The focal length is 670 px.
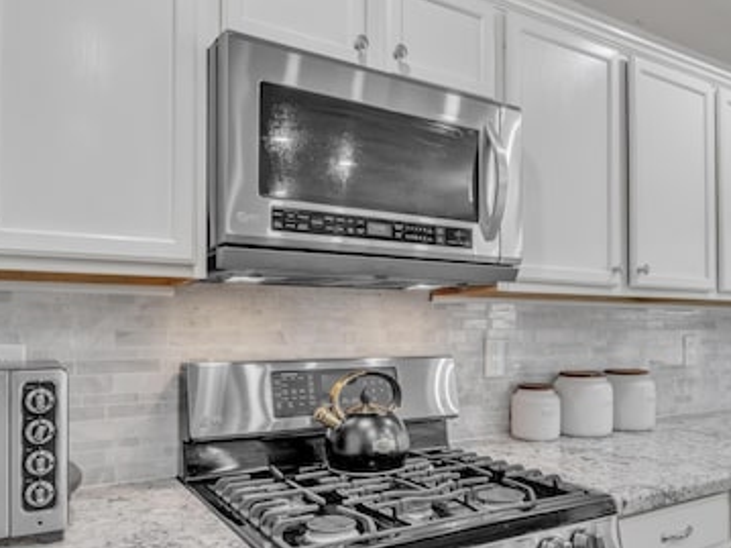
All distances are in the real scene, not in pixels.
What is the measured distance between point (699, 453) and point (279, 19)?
173 centimetres

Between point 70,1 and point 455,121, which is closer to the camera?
point 70,1

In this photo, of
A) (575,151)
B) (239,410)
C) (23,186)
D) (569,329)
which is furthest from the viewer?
(569,329)

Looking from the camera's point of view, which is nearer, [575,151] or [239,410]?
[239,410]

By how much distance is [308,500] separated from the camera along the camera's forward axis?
142cm

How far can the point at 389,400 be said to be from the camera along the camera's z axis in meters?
1.90

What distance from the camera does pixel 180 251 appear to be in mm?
1417

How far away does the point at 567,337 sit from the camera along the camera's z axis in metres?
2.48

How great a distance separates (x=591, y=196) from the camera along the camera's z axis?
6.94 ft

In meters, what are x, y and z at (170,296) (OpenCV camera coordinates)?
(-0.49, 0.06, 1.69)

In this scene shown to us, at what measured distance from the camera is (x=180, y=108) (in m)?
1.44

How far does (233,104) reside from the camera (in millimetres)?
1439

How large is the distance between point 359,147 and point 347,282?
0.39 m

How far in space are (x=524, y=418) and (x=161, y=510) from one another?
1.25 m

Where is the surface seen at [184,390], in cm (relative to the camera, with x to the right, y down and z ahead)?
(-45, 29, 167)

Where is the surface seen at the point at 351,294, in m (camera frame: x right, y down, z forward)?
(-0.04, 0.06, 1.98)

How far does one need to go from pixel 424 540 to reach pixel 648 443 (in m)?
1.30

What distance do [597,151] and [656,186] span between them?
0.31 meters

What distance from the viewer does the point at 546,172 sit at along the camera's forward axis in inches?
79.8

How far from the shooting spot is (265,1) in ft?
5.14

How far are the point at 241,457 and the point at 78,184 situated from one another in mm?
767

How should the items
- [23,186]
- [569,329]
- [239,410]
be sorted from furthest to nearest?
[569,329] > [239,410] > [23,186]

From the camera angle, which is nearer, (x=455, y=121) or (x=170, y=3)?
(x=170, y=3)
